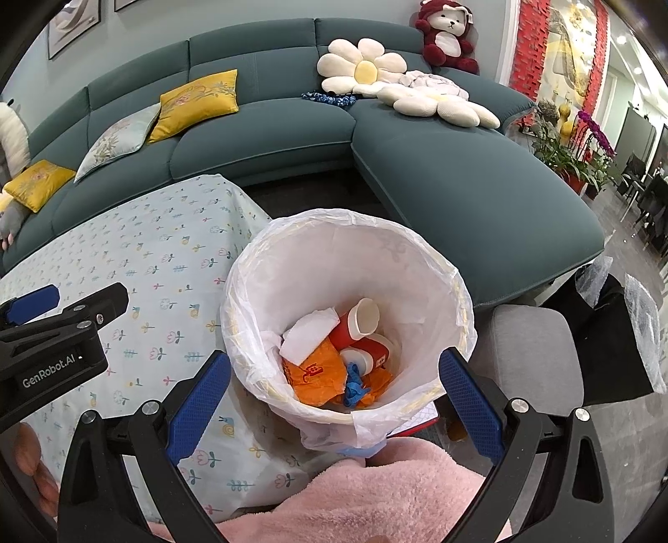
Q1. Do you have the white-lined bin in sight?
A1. yes

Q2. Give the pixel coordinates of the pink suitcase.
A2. This image doesn't seem to have a pink suitcase in it.

